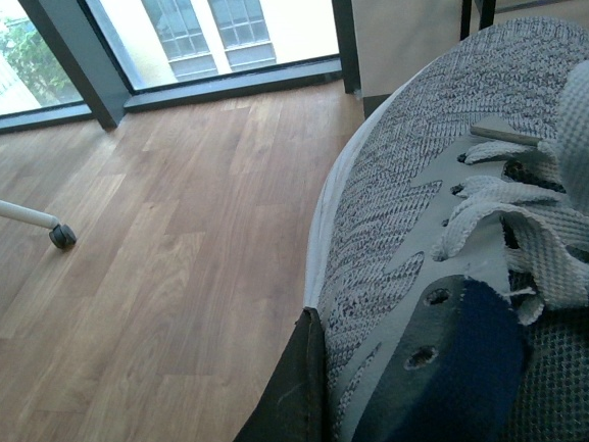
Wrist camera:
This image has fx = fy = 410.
(1) How far away from the viewer does the spot at pixel x=397, y=303 sit?
Solution: 3.0 in.
(2) Is it the case that the spot at pixel x=496, y=90 lies farther from the camera than the spot at pixel x=115, y=54? Answer yes or no.
Solution: No.
(3) What's the depth to the spot at pixel x=441, y=276?
Solution: 3.0 in.
(4) Guess how far the spot at pixel x=335, y=335 is from the lens.
Solution: 3.3 in.
(5) How far off is the spot at pixel x=367, y=178 from the spot at pixel x=115, y=54?
Solution: 62.2 in.
